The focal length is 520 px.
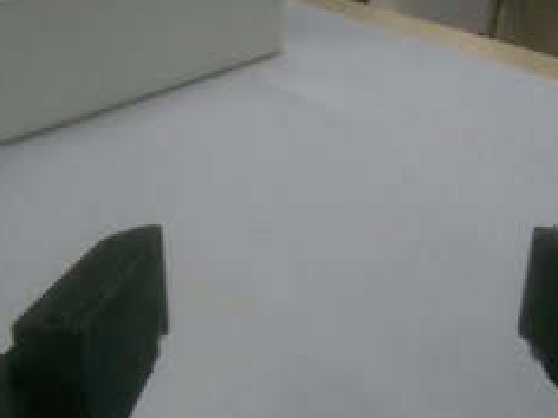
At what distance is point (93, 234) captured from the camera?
0.922ft

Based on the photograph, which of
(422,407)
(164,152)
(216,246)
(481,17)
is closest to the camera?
(422,407)

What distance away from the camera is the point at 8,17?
0.327 m

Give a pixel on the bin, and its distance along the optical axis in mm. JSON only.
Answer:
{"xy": [105, 34], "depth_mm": 365}

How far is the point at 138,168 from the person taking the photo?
1.086ft

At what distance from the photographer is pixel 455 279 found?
0.774 ft

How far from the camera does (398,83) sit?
0.408 metres

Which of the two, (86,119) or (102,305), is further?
(86,119)

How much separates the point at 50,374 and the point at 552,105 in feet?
1.278

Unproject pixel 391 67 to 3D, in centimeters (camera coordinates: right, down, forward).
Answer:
(9.5, -12.0, 43.3)

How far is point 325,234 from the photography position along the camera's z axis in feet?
0.881

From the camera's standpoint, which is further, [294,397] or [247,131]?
[247,131]

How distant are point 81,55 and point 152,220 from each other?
0.151 meters

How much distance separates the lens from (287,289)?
0.240 meters

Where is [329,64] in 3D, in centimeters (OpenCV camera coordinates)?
(4.4, -12.4, 44.5)

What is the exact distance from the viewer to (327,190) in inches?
11.83

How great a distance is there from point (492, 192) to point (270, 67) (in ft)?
0.755
